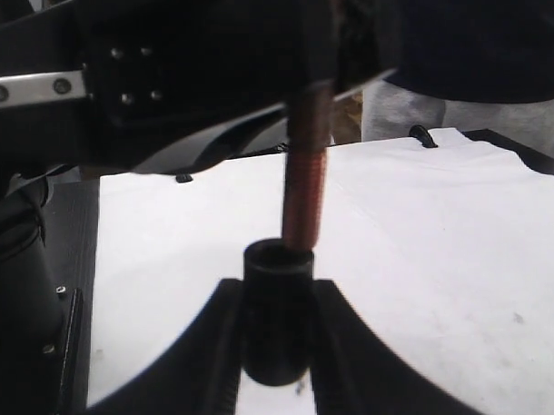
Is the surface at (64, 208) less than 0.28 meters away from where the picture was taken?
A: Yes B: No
B
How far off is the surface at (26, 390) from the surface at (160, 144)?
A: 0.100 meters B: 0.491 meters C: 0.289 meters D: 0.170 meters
C
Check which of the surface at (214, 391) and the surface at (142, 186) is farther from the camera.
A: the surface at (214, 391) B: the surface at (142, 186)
B
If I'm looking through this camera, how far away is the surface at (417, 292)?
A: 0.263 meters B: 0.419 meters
B
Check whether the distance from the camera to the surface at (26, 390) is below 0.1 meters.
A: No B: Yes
A
